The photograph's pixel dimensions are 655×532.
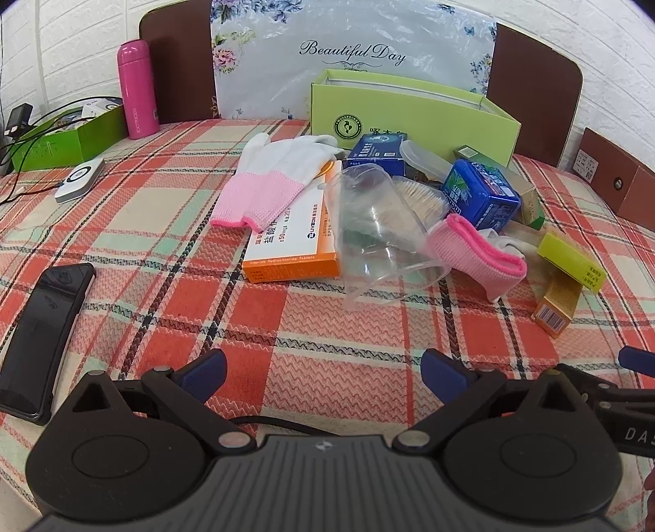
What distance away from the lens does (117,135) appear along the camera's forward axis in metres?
0.438

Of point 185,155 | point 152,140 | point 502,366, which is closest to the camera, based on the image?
point 502,366

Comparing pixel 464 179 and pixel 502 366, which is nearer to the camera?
pixel 502 366

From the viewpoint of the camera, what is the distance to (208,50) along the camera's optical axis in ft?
1.320

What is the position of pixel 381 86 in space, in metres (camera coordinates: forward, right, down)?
(0.432, 0.098, -0.319)

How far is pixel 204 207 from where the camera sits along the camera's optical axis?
28.0 centimetres

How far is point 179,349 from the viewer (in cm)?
17.1

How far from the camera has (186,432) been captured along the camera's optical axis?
0.058 metres

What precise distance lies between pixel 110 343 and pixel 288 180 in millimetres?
190

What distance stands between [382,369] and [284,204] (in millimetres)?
142

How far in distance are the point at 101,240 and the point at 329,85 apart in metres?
0.308

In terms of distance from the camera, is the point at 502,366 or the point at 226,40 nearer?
the point at 502,366

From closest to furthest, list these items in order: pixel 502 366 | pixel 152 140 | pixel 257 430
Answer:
pixel 257 430 < pixel 502 366 < pixel 152 140

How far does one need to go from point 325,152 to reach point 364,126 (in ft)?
0.412

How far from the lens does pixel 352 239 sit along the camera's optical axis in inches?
7.07

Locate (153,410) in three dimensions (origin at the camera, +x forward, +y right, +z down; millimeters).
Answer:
(82, -56, 44)

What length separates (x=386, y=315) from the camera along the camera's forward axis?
19.7cm

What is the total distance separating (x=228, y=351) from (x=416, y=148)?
0.232 m

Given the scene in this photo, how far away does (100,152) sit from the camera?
40.4 cm

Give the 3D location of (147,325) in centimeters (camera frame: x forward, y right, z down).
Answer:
(18.1, -12.0, 3.3)

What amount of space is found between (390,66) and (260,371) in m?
0.494

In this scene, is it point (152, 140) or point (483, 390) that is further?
point (152, 140)

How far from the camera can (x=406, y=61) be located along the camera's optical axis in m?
0.397
